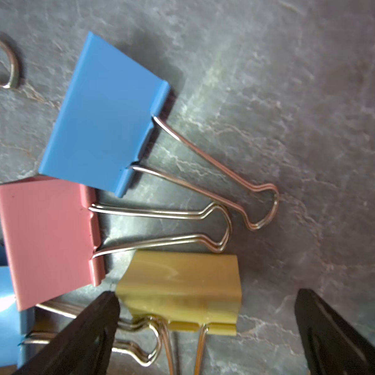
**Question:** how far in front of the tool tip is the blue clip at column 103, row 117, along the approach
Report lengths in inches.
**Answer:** 0.9 inches

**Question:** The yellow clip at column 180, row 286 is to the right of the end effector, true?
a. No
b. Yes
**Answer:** a. No

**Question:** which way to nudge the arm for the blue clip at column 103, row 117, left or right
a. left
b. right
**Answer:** a. left

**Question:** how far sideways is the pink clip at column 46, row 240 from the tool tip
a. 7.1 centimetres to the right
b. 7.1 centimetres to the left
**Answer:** b. 7.1 centimetres to the left

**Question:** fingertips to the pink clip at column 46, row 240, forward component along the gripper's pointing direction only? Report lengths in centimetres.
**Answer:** 1.0 centimetres

